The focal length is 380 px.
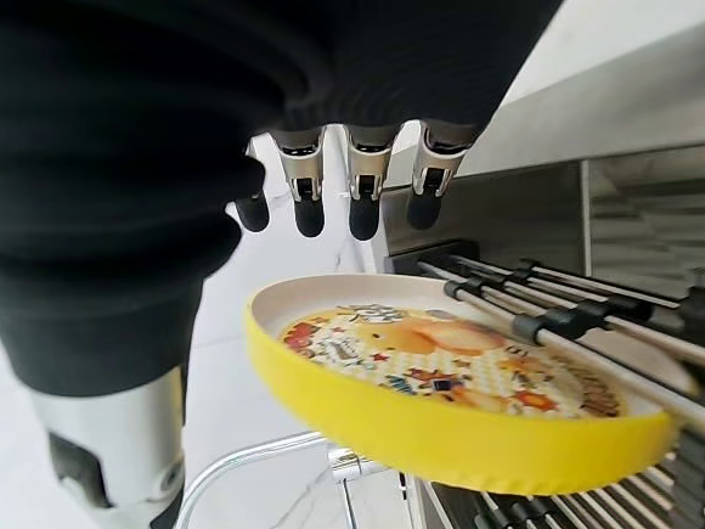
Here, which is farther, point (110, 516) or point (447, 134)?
point (447, 134)

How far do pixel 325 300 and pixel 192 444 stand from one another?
1.540 ft

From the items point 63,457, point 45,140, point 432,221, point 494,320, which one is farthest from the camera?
point 494,320

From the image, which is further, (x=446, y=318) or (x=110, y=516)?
(x=446, y=318)

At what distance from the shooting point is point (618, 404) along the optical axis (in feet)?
0.470

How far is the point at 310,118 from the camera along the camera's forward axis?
0.090 meters

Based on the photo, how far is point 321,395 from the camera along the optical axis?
0.127 m

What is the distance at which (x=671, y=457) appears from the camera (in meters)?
0.127

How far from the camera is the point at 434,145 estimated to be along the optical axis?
13.6 centimetres

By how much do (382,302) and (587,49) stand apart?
0.175 m

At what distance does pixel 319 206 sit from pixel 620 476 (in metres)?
0.144

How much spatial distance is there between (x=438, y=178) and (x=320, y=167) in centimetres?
4.7

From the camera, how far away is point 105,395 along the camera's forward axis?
57 mm

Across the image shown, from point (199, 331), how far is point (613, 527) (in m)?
0.484

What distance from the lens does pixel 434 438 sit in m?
0.112

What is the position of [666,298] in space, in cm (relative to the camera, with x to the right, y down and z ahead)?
(12.9, 1.4, 16.7)

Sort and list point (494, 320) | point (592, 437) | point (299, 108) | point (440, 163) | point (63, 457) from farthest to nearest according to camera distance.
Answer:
point (494, 320) → point (440, 163) → point (592, 437) → point (299, 108) → point (63, 457)

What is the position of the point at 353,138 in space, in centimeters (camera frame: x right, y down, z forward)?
(0.0, -4.8, 14.9)

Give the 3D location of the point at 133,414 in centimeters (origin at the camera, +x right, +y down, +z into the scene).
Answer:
(-3.6, 2.5, 6.1)

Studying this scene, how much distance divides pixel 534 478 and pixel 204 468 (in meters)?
0.483

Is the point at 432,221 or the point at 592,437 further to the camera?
the point at 432,221

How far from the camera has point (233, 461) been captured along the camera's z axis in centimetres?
54.9

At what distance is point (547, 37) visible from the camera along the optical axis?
0.145 m
